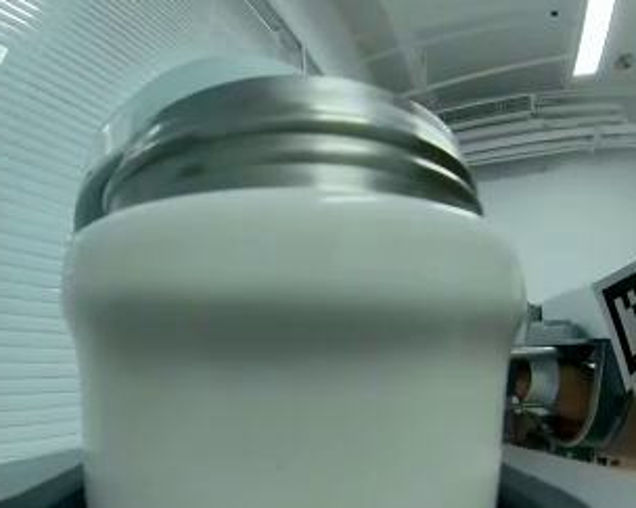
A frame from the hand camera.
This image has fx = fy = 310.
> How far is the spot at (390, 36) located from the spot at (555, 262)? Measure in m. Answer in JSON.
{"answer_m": 2.55}
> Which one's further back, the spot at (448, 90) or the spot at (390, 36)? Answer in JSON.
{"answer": "spot at (448, 90)"}
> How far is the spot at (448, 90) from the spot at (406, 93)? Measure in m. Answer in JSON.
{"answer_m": 0.44}
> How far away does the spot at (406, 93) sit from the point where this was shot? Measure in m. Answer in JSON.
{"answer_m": 2.97}
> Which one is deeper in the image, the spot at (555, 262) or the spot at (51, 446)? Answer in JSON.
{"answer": "spot at (555, 262)"}
